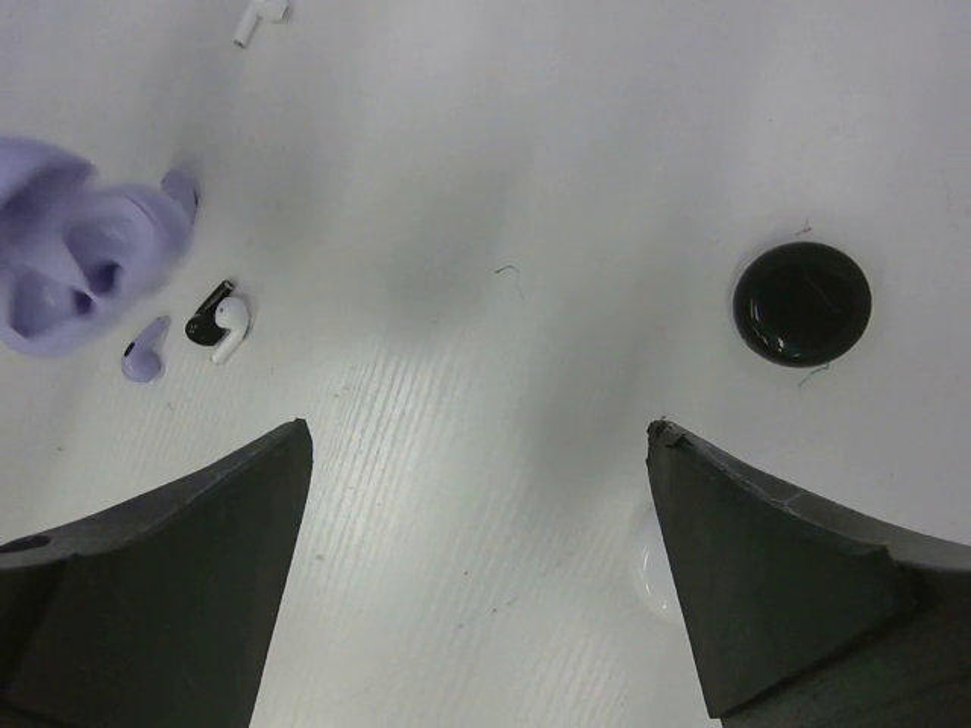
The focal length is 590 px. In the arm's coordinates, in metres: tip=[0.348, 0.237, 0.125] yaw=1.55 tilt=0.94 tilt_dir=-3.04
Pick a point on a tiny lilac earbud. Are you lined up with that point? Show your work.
Tiny lilac earbud: pixel (140, 360)
Going straight down, the gripper lands at: (523, 413)
Offset right in the picture ≈ -0.185 m
Offset up in the picture ≈ 0.025 m
Picture right, in the arm's axes = (cos(yaw), sin(yaw)) = (cos(1.55), sin(1.55)) = (0.021, 1.000)
Picture up, in the arm's axes = (-sin(yaw), cos(yaw)) = (-1.000, 0.021)
Move = offset right × picture right + offset up × picture up = -0.185 × (0.021, 1.000) + 0.025 × (-1.000, 0.021) = (-0.029, -0.184) m
Goal = tip + move = (0.348, 0.237) + (-0.029, -0.184) = (0.319, 0.053) m
Distance to move = √((-0.029)² + (-0.184)²) = 0.186 m
Lined up (within 0.02 m)? 0.186 ≥ 0.02, so no
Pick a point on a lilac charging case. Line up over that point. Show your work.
Lilac charging case: pixel (82, 249)
Going straight down, the gripper lands at: (523, 413)
Offset right in the picture ≈ -0.079 m
Offset up in the picture ≈ 0.040 m
Picture right, in the arm's axes = (cos(yaw), sin(yaw)) = (cos(1.55), sin(1.55)) = (0.021, 1.000)
Picture up, in the arm's axes = (-sin(yaw), cos(yaw)) = (-1.000, 0.021)
Move = offset right × picture right + offset up × picture up = -0.079 × (0.021, 1.000) + 0.040 × (-1.000, 0.021) = (-0.042, -0.078) m
Goal = tip + move = (0.348, 0.237) + (-0.042, -0.078) = (0.306, 0.159) m
Distance to move = √((-0.042)² + (-0.078)²) = 0.089 m
Lined up before the move (within 0.02 m)? 0.089 ≥ 0.02, so no
